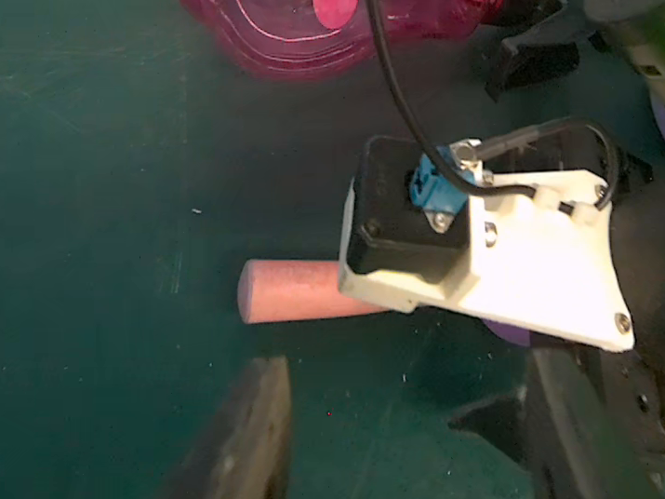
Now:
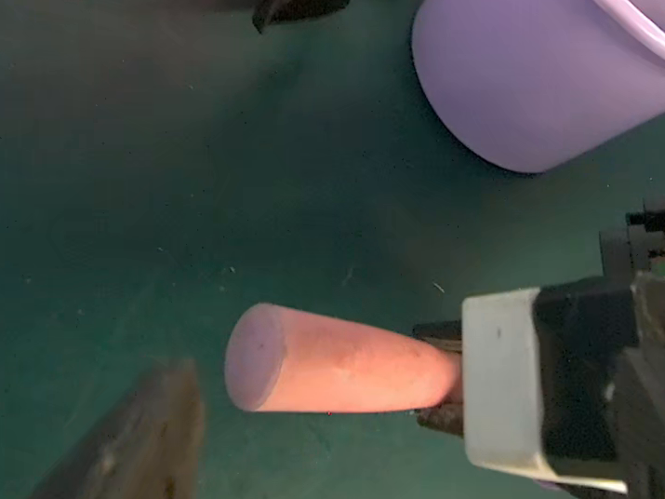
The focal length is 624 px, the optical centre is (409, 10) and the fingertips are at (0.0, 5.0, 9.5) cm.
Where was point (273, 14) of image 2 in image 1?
[506, 80]
